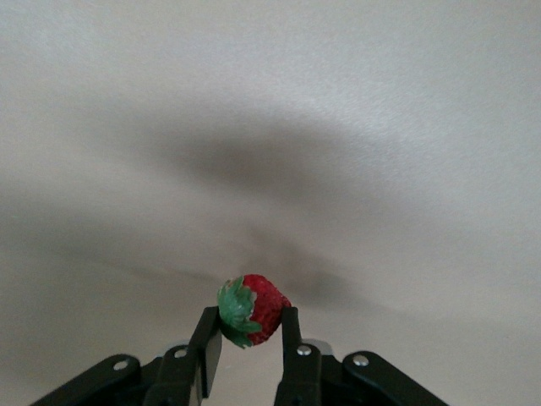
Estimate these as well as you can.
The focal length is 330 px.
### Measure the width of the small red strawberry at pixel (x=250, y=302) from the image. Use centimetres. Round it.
3

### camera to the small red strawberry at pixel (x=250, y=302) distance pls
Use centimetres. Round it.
15

